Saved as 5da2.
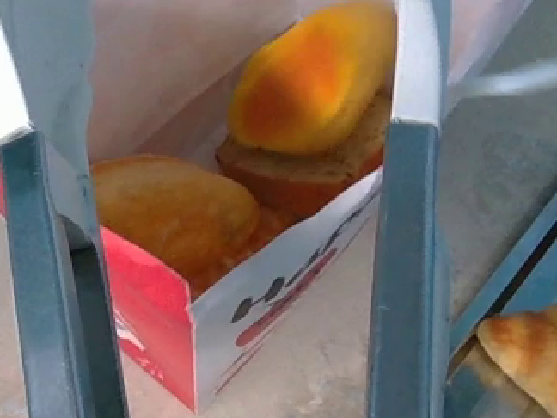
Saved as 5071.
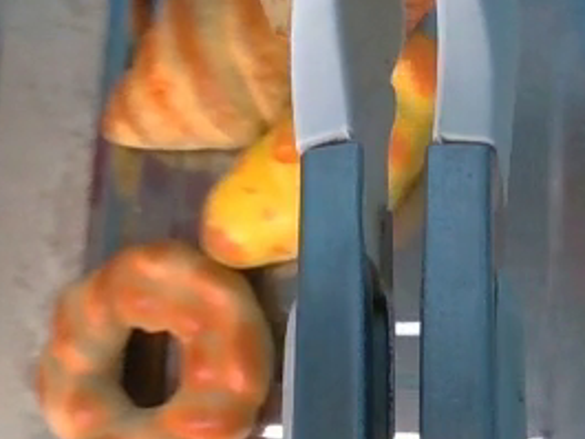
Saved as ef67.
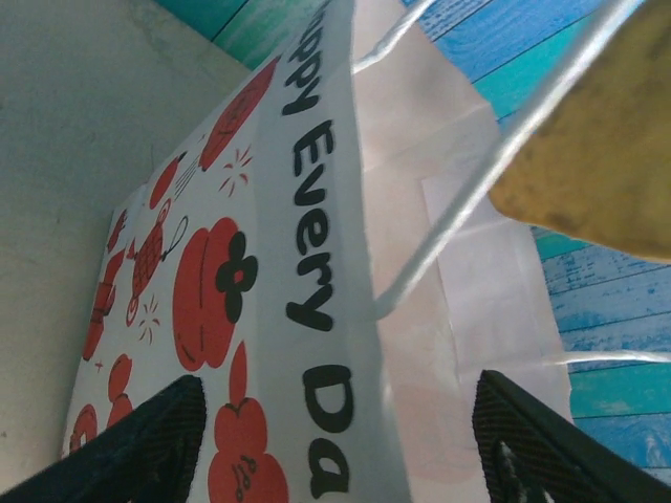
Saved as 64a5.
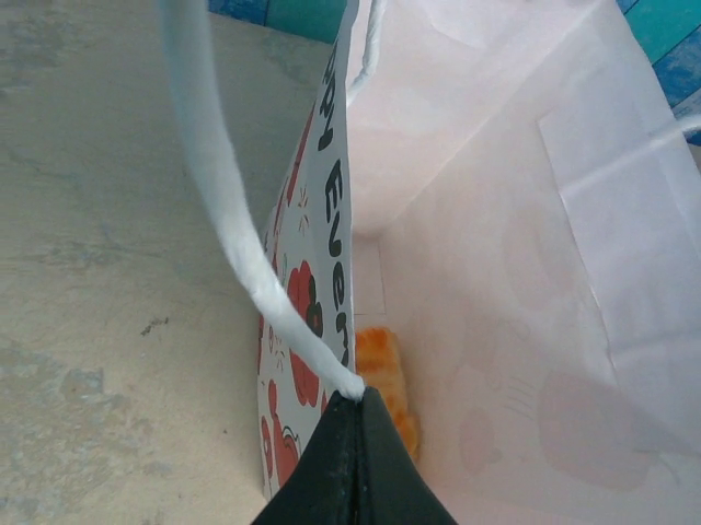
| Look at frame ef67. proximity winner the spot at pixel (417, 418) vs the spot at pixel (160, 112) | the spot at pixel (417, 418) |
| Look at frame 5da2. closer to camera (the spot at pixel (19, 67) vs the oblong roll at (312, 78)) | the spot at pixel (19, 67) |
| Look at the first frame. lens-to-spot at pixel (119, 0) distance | 26.7 cm |
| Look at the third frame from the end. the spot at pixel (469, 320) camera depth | 8.7 cm |
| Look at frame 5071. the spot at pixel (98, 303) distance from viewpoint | 37.6 cm |
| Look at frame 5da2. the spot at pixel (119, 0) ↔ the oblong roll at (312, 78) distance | 9.3 cm |
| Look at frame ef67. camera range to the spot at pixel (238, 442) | 10.7 cm |
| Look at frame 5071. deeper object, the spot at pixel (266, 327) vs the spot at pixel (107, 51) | the spot at pixel (107, 51) |
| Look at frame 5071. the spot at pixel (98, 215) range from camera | 42.1 cm |
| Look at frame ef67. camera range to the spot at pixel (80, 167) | 31.2 cm |
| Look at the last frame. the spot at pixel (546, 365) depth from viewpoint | 19.6 cm |
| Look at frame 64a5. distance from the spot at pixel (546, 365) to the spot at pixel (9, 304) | 34.6 cm |
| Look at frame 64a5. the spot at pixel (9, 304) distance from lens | 29.8 cm |
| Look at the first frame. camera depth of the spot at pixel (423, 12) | 9.7 cm |
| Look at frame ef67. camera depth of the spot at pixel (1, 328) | 24.7 cm |
